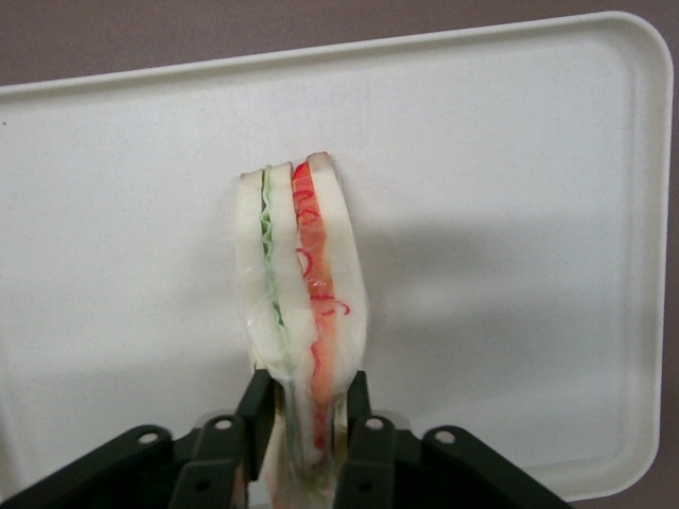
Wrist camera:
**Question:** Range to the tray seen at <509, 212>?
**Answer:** Maybe 21.8 cm.

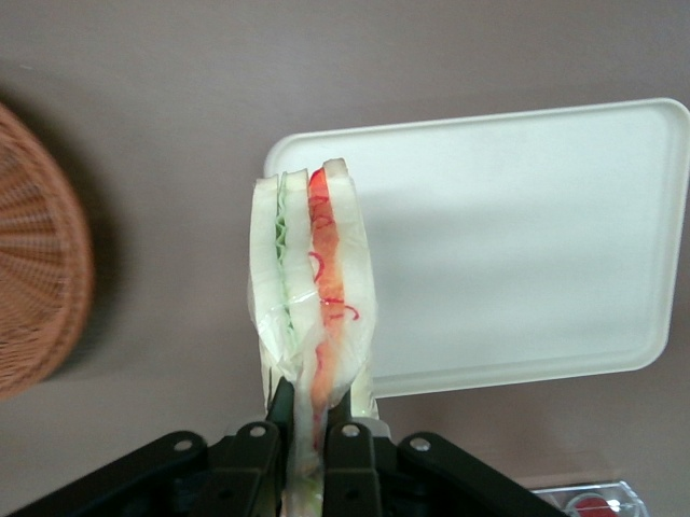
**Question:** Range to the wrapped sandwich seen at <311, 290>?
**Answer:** Maybe 16.6 cm.

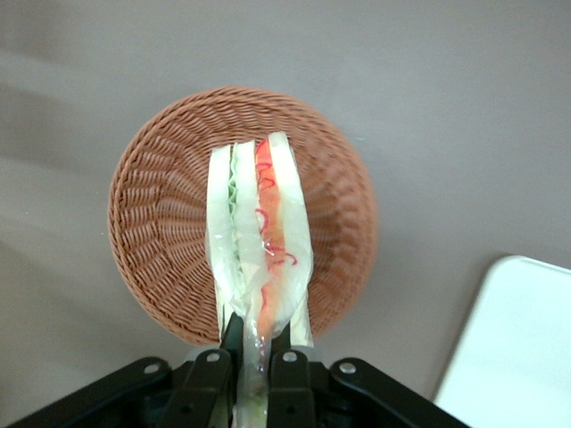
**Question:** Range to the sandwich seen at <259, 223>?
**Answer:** Maybe 17.6 cm.

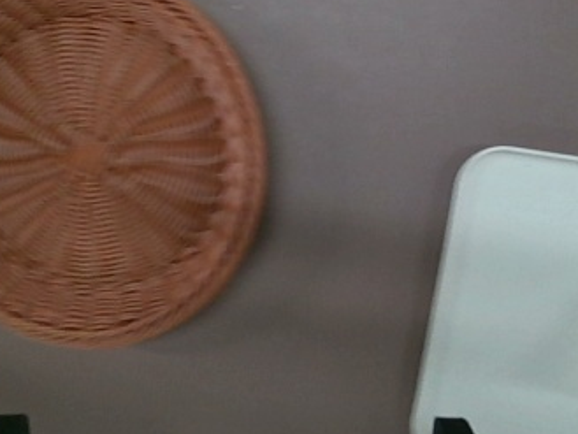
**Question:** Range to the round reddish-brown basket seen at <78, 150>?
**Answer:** Maybe 54.9 cm.

